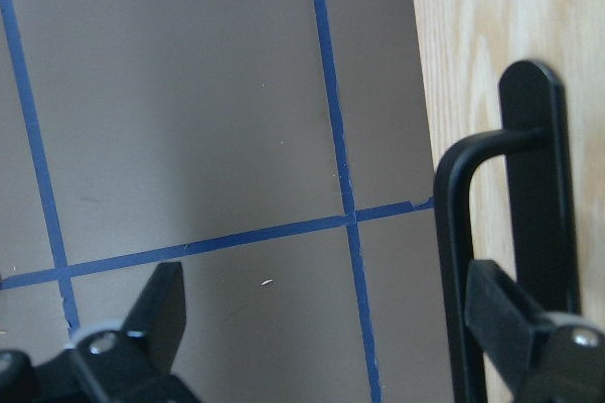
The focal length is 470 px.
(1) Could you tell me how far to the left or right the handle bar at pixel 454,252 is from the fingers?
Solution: right by 4.3cm
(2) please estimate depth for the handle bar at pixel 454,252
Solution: 15.7cm
